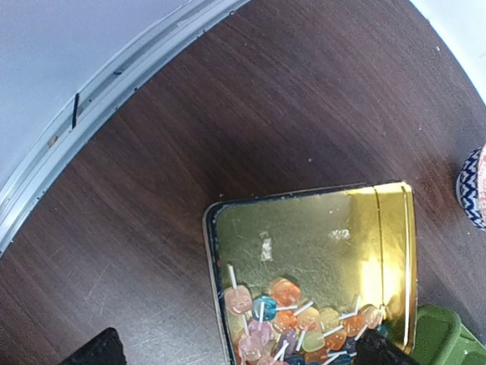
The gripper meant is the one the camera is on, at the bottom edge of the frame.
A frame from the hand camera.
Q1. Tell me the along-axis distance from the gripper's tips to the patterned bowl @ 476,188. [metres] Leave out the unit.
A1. 0.158

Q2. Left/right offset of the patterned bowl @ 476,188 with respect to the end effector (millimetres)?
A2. 261 to the right

